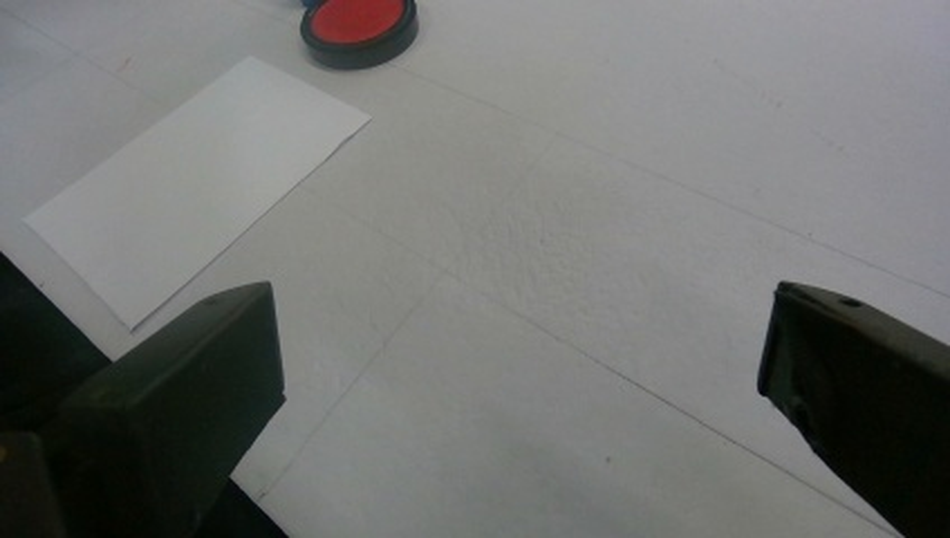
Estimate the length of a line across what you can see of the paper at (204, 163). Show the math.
Actual size ≈ 14.7 cm
Endpoints: (78, 275), (298, 81)
Apparent size = √((298 − 78)² + (275 − 81)²) = 293 px
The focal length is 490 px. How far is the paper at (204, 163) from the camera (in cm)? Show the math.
Distance = focal length × actual size ÷ apparent size = 490 × 14.7 ÷ 293 = 24.6 cm
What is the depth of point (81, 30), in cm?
32.4
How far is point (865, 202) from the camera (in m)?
0.203
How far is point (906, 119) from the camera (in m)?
0.223
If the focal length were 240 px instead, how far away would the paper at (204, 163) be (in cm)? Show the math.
Distance = focal length × actual size ÷ apparent size = 240 × 14.7 ÷ 293 = 12.0 cm
